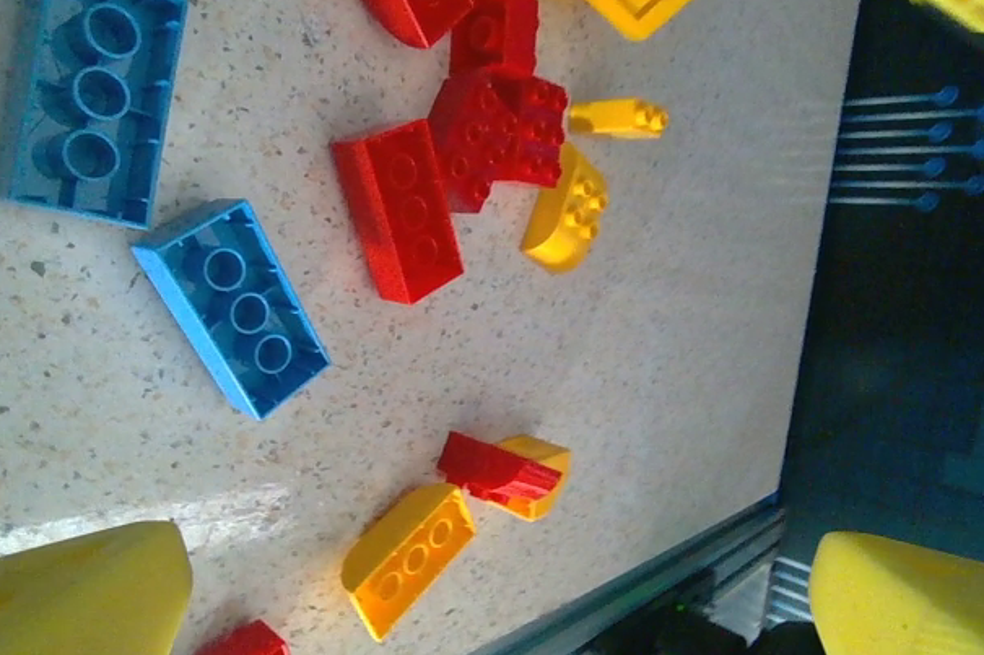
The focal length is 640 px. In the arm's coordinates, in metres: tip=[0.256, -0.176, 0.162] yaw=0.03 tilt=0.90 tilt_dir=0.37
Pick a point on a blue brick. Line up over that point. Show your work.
Blue brick: at (210, 262)
Spot straight below the gripper: (117, 372)
Gap right in the picture ≈ 0.025 m
Gap up in the picture ≈ 0.032 m
Picture right, in the arm's axes = (cos(yaw), sin(yaw)) = (cos(0.03), sin(0.03)) = (1.000, 0.030)
Picture up, in the arm's axes = (-sin(yaw), cos(yaw)) = (-0.030, 1.000)
Move = gap right * picture right + gap up * picture up = 0.025 * (1.000, 0.030) + 0.032 * (-0.030, 1.000) = (0.024, 0.033) m
Goal = tip + move = (0.256, -0.176) + (0.024, 0.033) = (0.280, -0.143) m
Length of the move = sqrt(0.024^2 + 0.033^2) = 0.041 m
Lined up to begin with (within 0.02 m)? 0.041 >= 0.02, so no
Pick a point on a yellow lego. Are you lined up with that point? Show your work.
Yellow lego: at (400, 555)
Spot straight below the gripper: (117, 372)
Gap right in the picture ≈ 0.091 m
Gap up in the picture ≈ -0.096 m
Picture right, in the arm's axes = (cos(yaw), sin(yaw)) = (cos(0.03), sin(0.03)) = (1.000, 0.030)
Picture up, in the arm's axes = (-sin(yaw), cos(yaw)) = (-0.030, 1.000)
Move = gap right * picture right + gap up * picture up = 0.091 * (1.000, 0.030) + (-0.096) * (-0.030, 1.000) = (0.094, -0.093) m
Goal = tip + move = (0.256, -0.176) + (0.094, -0.093) = (0.350, -0.269) m
Length of the move = sqrt(0.094^2 + (-0.093)^2) = 0.132 m
Lined up (within 0.02 m)? 0.132 >= 0.02, so no
